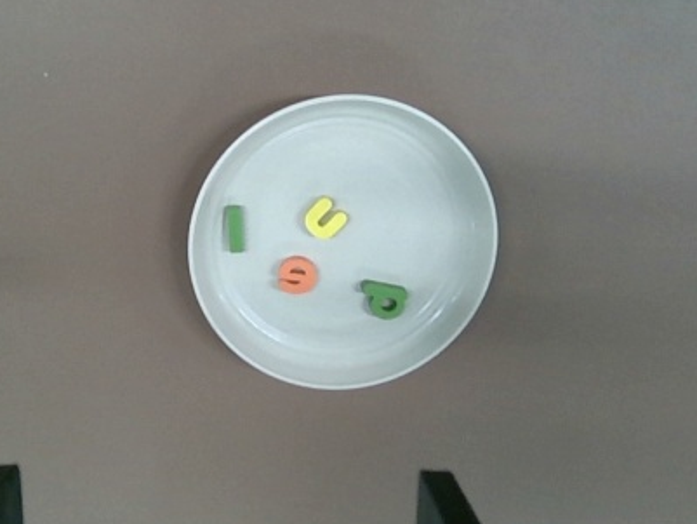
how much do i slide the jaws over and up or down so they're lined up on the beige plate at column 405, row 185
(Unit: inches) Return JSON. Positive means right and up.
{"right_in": 4.0, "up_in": 2.5}
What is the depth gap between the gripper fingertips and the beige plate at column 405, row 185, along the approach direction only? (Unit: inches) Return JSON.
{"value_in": 11.1}
